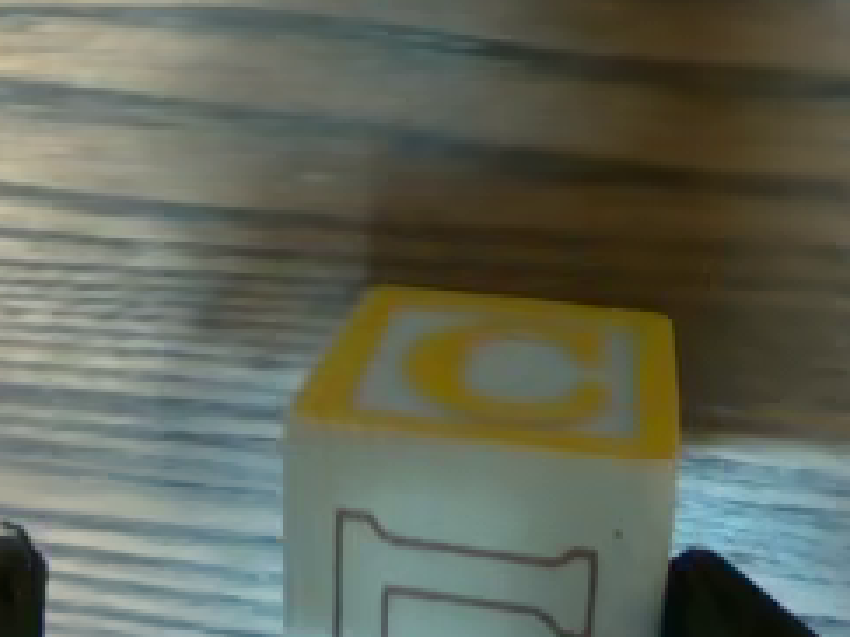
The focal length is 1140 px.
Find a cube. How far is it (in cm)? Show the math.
Position in the image: (484, 404)
Edge pixels: (284, 516), (666, 559)
Span in the image = √((666 − 284)² + (559 − 516)²) = 384 px
Real span ≈ 2.9 cm
Distance from the camera = focal length × real span / span in the image = 1140 × 2.9 / 384 = 8.6 cm
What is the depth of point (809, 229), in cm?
10.4
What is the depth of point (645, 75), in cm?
10.4
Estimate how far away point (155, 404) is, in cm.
12.4
